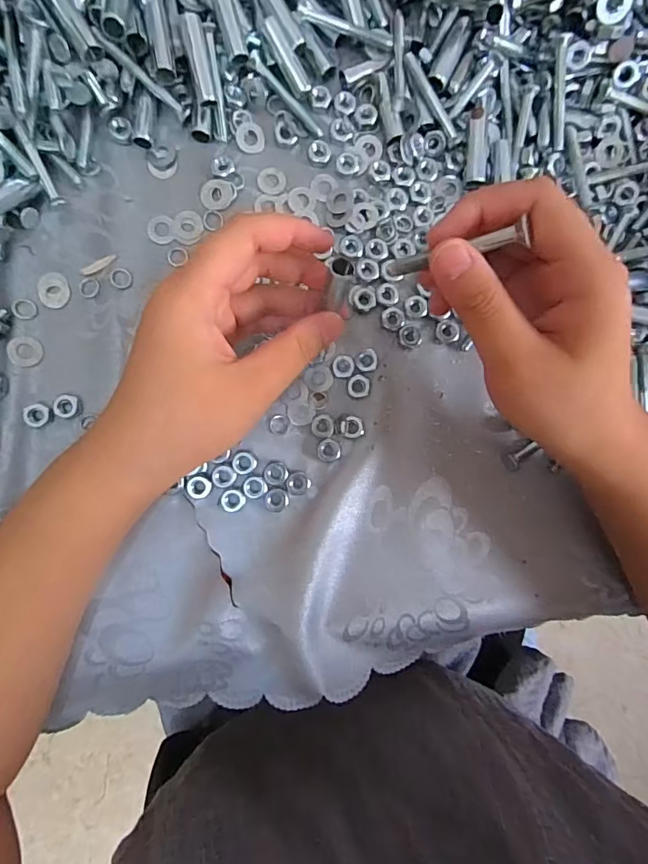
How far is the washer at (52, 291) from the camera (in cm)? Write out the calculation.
Edge pixels: (54, 272), (54, 309)
Real span ≈ 2.0 cm
Span in the image = 309 - 272 = 37 px
Focal length ≈ 470 px
Depth = focal length · real span / span in the image = 470 · 2.0 / 37 = 25.4 cm
